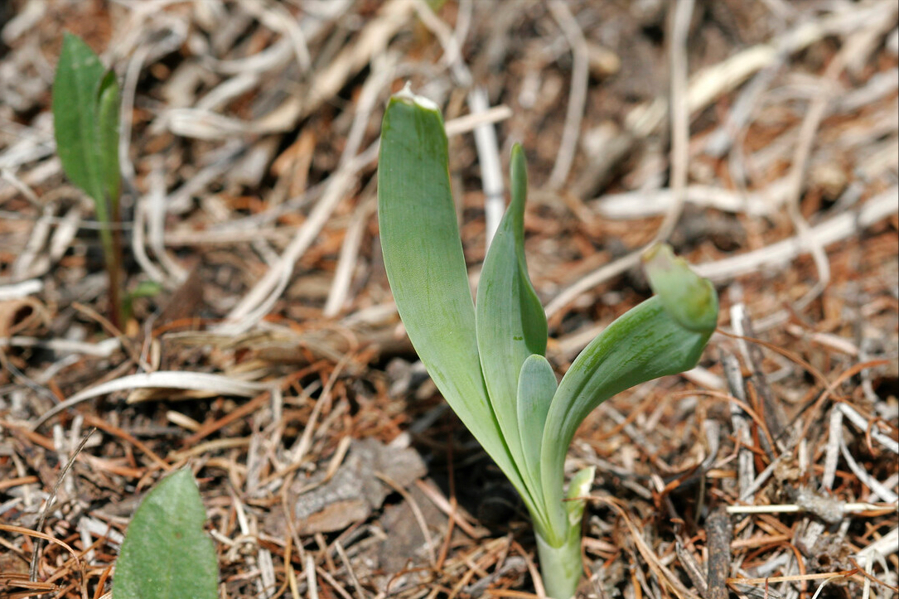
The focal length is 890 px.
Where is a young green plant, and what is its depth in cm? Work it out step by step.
Pixel: (93, 144)
Opposite edges: (74, 36), (119, 325)
Span in the image = sqrt((119 - 74)**2 + (325 - 36)**2) = 292 px
Physical span ~ 7.5 cm
Distance = focal length * physical span / span in the image = 890 * 7.5 / 292 = 22.9 cm
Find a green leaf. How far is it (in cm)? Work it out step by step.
Pixel: (432, 266)
Opposite edges: (392, 97), (525, 500)
Span in the image = sqrt((525 - 392)**2 + (500 - 97)**2) = 424 px
Physical span ~ 8.2 cm
Distance = focal length * physical span / span in the image = 890 * 8.2 / 424 = 17.2 cm
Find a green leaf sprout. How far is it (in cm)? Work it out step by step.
Pixel: (514, 329)
Opposite edges: (384, 113), (579, 577)
Span in the image = sqrt((579 - 384)**2 + (577 - 113)**2) = 503 px
Physical span ~ 9.7 cm
Distance = focal length * physical span / span in the image = 890 * 9.7 / 503 = 17.2 cm
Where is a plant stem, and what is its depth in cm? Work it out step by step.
Pixel: (113, 267)
Opposite edges: (110, 214), (117, 328)
Span in the image = sqrt((117 - 110)**2 + (328 - 214)**2) = 114 px
Physical span ~ 3.1 cm
Distance = focal length * physical span / span in the image = 890 * 3.1 / 114 = 24.2 cm
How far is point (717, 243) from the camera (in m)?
0.303
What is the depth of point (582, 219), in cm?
31.1
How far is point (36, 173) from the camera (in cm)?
27.9
